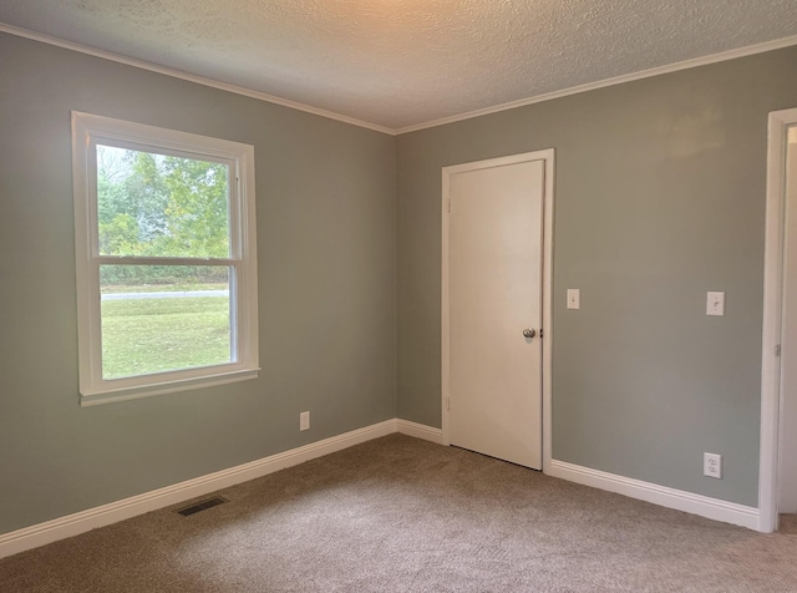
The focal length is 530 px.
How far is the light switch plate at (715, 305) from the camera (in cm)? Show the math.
Opposite edges: (715, 291), (715, 316)
Physical span ≈ 12.8 cm
Span in the image = 316 − 291 = 25 px
Depth = focal length × physical span ÷ span in the image = 530 × 12.8 ÷ 25 = 271.4 cm
